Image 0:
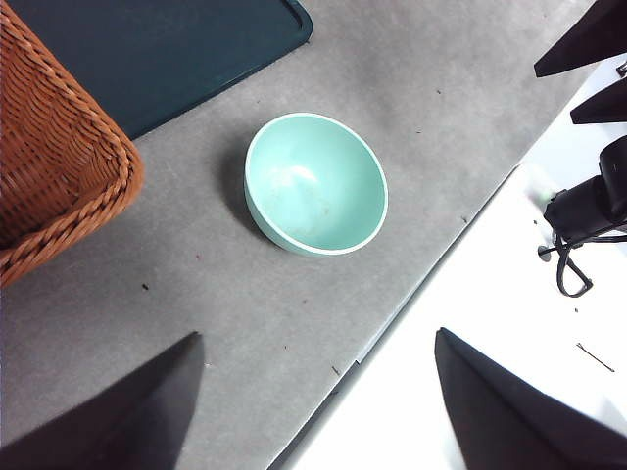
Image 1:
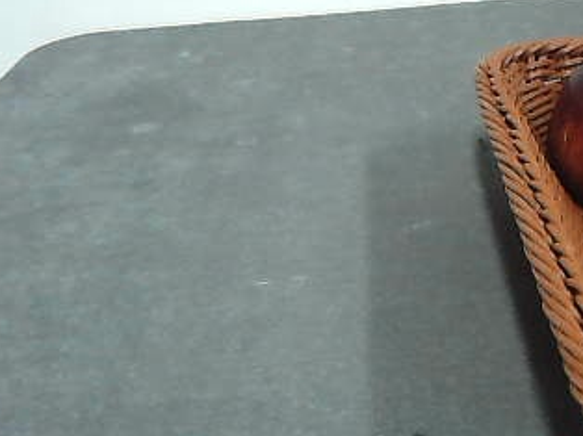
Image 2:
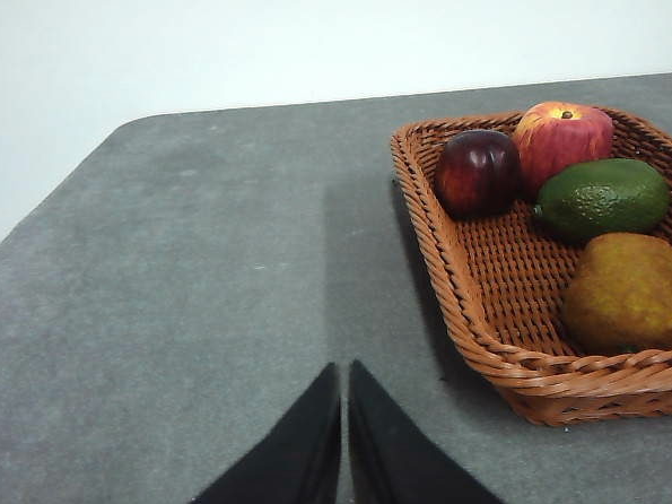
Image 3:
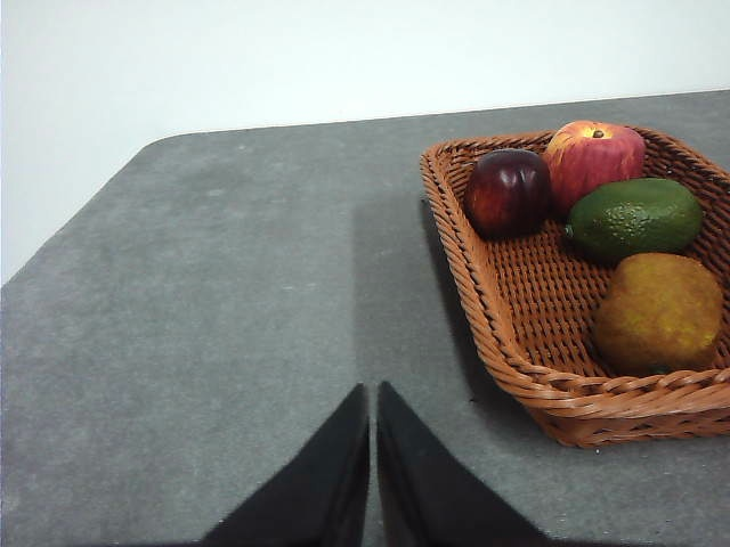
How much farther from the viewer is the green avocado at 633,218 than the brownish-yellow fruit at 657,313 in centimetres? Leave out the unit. 7.7
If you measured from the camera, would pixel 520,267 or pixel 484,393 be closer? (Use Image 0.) pixel 484,393
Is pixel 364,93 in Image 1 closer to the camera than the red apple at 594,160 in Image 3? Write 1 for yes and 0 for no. 0
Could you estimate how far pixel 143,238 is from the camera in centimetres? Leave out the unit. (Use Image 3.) 44.9
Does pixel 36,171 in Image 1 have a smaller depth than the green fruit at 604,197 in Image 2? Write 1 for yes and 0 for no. 0
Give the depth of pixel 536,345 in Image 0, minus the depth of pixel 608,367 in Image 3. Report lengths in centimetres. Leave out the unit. 18.1
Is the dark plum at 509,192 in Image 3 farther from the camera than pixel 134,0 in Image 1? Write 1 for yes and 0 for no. 0
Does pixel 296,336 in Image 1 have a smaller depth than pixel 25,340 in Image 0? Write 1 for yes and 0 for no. 0
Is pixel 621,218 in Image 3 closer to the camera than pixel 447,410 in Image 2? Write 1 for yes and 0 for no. 0
